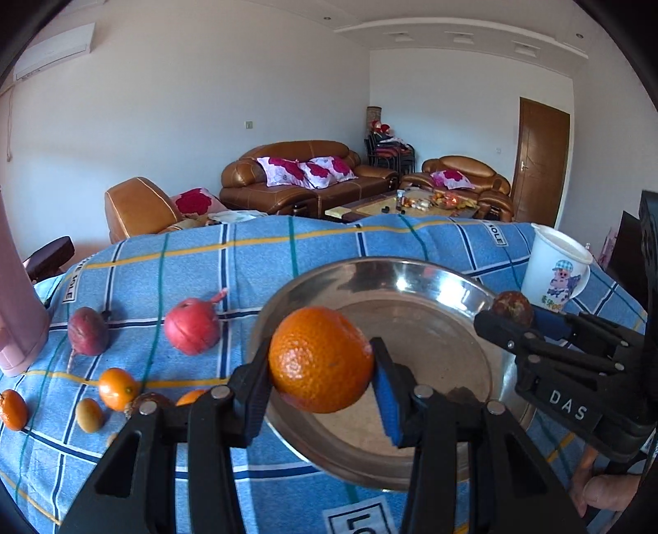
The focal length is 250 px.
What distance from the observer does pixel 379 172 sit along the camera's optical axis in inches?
124.03

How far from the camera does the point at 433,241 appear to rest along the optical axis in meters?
0.29

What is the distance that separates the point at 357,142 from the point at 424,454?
4.41 metres

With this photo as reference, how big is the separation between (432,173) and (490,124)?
138.9 centimetres

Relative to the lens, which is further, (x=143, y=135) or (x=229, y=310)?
(x=143, y=135)

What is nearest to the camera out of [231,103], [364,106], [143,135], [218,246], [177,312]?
[177,312]

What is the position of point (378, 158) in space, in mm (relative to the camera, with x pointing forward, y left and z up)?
(3515, -883, 1905)

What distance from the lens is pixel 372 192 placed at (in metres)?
2.81

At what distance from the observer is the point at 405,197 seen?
1.80m

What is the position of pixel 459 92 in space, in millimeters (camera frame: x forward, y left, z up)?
(2659, -2149, 2947)

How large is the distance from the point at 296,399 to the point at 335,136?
3.92 m

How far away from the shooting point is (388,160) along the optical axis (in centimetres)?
344.1

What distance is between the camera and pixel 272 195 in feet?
6.40

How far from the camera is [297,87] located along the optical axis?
8.231 feet

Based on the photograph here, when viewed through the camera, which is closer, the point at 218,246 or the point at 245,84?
the point at 218,246

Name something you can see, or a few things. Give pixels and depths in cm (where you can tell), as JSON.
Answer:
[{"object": "purple fruit", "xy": [87, 331]}, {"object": "small yellowish fruit", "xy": [89, 415]}, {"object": "pink-red fruit", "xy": [191, 326], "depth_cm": 17.9}, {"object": "large orange", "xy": [321, 359], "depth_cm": 8.9}]

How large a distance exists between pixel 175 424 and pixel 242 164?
8.392 feet

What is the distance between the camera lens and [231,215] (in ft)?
4.59
